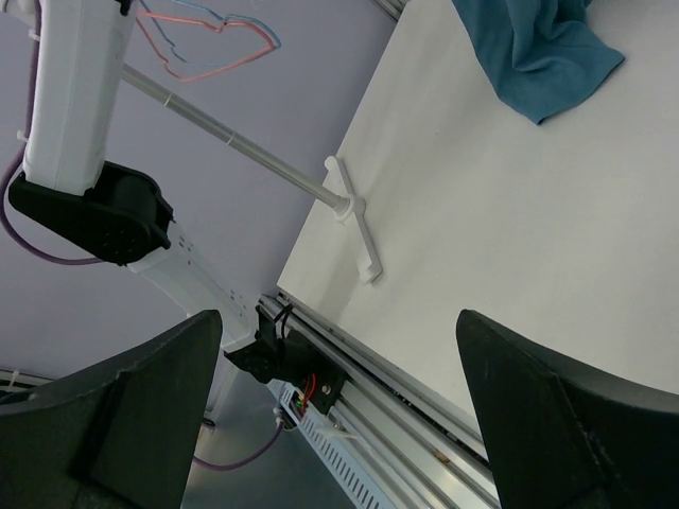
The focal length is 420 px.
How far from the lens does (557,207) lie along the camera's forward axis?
0.429 meters

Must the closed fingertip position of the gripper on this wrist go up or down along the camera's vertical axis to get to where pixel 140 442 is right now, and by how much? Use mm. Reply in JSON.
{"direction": "down", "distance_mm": 20}

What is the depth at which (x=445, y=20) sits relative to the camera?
76.3 centimetres

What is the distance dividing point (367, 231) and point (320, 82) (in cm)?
42.1

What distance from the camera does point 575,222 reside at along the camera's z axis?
1.333 ft

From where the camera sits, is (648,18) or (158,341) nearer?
(158,341)

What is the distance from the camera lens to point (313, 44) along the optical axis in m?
0.890

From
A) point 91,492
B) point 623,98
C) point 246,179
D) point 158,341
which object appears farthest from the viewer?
point 246,179

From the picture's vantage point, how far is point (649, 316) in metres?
0.326

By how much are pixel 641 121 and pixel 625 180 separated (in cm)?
6.3

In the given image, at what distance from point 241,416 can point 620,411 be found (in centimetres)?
83.4

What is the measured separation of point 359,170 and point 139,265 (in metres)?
0.474

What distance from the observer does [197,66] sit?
0.787m

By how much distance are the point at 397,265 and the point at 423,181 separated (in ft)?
0.447

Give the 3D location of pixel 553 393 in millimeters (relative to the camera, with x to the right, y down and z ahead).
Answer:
(41, 27, 81)

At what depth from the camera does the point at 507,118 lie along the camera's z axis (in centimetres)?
53.7

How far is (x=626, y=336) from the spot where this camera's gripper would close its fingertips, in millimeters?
299

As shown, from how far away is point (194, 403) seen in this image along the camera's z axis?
120mm

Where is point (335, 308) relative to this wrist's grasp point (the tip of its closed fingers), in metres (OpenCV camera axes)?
(-0.011, 0.062, 0.542)

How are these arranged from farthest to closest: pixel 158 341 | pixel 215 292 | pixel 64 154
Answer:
pixel 215 292, pixel 64 154, pixel 158 341

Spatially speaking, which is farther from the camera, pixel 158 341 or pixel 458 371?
pixel 458 371

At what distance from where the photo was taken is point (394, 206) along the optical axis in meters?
0.667

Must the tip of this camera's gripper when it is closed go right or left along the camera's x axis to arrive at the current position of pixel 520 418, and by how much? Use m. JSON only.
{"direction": "right", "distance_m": 0.043}

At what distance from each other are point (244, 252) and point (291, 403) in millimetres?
360

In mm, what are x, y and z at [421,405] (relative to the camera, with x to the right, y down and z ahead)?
(90, 169, 477)

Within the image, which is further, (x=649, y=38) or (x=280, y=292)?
(x=280, y=292)

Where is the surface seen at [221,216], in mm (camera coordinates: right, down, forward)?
(-255, -88, 865)
